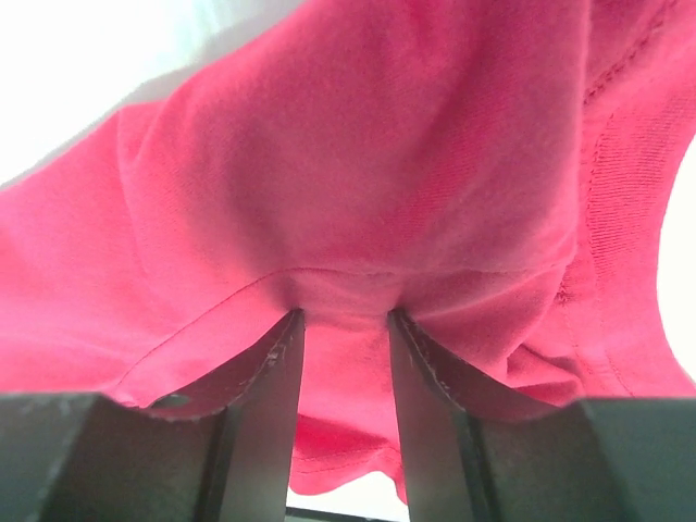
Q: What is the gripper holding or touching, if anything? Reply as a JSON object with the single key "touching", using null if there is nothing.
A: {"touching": "pinkish-red fabric"}
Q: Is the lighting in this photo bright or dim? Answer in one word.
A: Bright
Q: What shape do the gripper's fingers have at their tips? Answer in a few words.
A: Tapered to a point
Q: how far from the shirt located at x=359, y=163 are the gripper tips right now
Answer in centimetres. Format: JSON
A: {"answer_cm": 5.9}
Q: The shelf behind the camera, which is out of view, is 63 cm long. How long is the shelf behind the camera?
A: The shelf behind the camera is 63 cm long.
